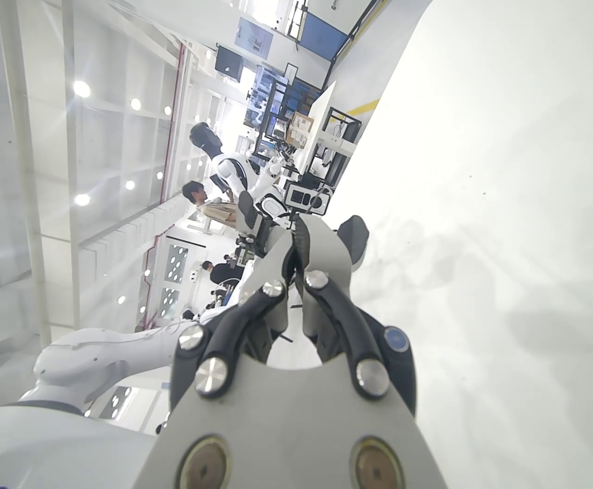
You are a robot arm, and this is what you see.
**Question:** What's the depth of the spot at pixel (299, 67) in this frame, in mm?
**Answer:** 4523mm

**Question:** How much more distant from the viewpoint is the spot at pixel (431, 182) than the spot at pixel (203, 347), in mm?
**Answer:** 196mm

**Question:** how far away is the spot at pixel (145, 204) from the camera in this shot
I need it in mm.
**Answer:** 5195mm

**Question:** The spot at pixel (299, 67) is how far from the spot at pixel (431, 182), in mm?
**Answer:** 5556mm

